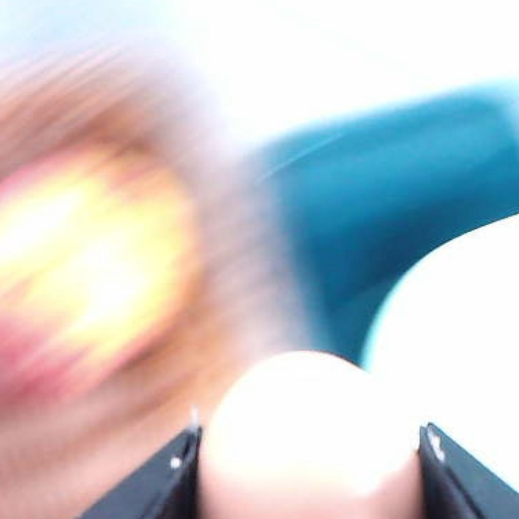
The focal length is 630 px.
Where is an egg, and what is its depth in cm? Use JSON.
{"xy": [312, 501], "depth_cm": 9.6}
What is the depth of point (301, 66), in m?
0.328
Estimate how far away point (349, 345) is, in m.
0.300
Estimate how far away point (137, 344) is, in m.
0.232
